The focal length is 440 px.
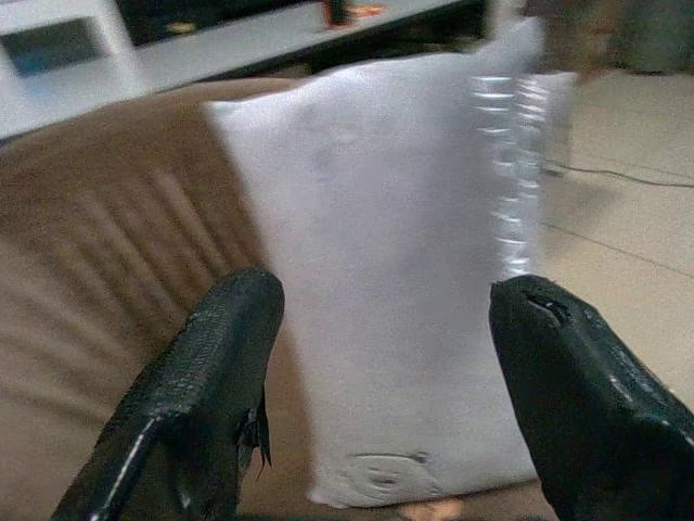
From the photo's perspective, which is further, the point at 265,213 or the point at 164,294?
the point at 164,294

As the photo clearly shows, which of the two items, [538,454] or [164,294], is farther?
[164,294]

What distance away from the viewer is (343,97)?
0.34m

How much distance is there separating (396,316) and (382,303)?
0.049ft

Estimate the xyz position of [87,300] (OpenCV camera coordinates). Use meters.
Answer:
(-0.321, 0.048, 0.535)

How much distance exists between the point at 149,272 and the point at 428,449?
425mm

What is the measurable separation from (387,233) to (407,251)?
0.065 feet

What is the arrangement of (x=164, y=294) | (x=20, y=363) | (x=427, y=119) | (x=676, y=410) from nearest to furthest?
(x=676, y=410) < (x=427, y=119) < (x=20, y=363) < (x=164, y=294)

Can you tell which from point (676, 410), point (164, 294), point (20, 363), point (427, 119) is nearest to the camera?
point (676, 410)

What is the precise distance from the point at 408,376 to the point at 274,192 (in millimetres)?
182

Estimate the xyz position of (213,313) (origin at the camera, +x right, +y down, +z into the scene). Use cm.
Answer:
(-2.4, 0.9, 7.7)

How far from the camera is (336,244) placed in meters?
0.34

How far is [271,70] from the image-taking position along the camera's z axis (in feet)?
2.73

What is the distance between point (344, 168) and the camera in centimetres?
33.7

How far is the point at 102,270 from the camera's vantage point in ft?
1.81

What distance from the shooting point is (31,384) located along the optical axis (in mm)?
451

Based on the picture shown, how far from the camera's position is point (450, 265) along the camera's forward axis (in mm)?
338

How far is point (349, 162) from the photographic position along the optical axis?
336 mm

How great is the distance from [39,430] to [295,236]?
337mm

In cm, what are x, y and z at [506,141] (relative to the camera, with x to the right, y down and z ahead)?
(11.9, -9.1, 33.5)

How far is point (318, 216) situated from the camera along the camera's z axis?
1.131 ft

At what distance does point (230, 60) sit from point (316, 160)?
0.61 m

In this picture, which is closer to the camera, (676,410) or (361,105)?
(676,410)
